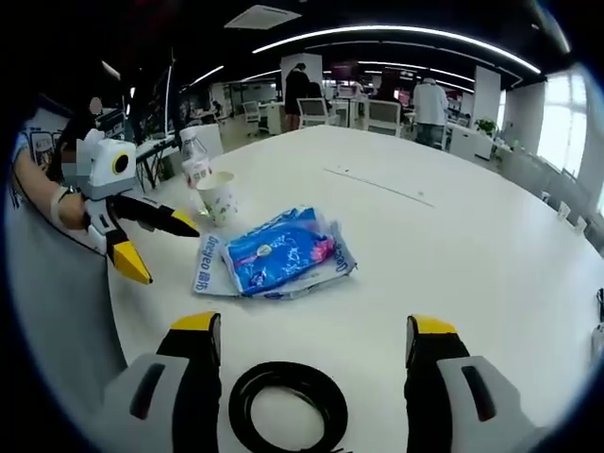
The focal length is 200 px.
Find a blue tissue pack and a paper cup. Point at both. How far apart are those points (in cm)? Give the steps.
Blue tissue pack: pixel (265, 259), depth: about 23.9 cm
Paper cup: pixel (214, 189), depth: about 28.0 cm
Difference in the image plane: about 13.7 cm
Depth difference = 28.0 - 23.9 = 4.1 cm
Straight-line distance = sqrt(difference in the image plane^2 + depth difference^2) = sqrt(13.7^2 + 4.1^2) = 14.3 cm
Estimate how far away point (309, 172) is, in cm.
50.3
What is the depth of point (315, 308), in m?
0.212
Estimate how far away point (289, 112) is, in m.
2.978
